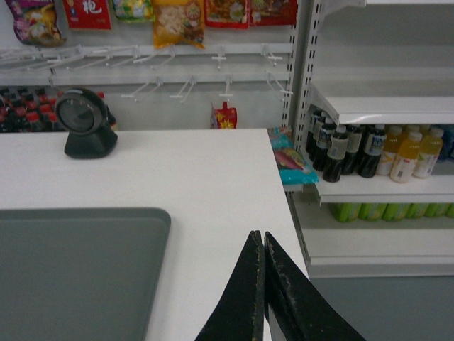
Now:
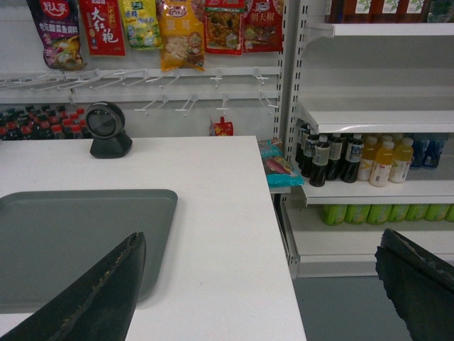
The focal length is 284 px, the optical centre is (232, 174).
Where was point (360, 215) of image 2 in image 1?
[376, 212]
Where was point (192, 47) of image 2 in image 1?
[190, 19]
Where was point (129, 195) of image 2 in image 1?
[109, 215]
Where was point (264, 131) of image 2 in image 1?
[272, 118]
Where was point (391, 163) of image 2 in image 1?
[417, 156]
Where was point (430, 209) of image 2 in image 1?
[452, 206]
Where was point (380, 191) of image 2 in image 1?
[401, 188]
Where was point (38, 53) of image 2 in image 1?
[8, 26]
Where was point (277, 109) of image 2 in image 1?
[287, 94]
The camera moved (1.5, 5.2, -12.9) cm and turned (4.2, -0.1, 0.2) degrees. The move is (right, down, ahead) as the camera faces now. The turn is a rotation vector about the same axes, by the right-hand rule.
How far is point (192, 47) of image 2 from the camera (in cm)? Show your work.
In image 1: (190, 19)
Lens distortion: small
With the camera's turn undone = (190, 19) rotated by (-4.2, 0.1, -0.2) degrees = (192, 45)
Parallax in y = 45 - 47 = -2 px, too small to triangulate
Depth ≈ 105.5 cm
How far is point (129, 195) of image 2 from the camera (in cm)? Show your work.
In image 1: (109, 215)
Lens distortion: small
With the camera's turn undone = (109, 215) rotated by (-4.2, 0.1, -0.2) degrees = (108, 237)
Parallax in y = 237 - 195 = 42 px
Pixels from centre = 237 - 174 = 63 px
Depth = (focal length * move down - pixels from centre * move ahead) / parallax = (284 * 5.2 - 63 * (-12.9)) / 42 = (1476.8 - (-812.7)) / 42 = 2289.5 / 42 = 54.5 cm
